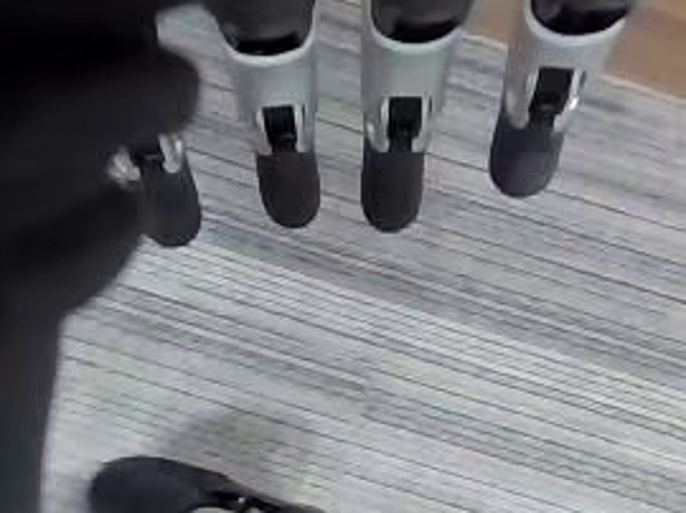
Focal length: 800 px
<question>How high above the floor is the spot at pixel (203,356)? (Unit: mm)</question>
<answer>0</answer>
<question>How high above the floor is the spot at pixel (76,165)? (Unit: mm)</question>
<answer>521</answer>
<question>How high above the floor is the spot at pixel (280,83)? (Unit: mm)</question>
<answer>406</answer>
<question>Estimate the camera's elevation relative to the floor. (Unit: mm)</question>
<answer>573</answer>
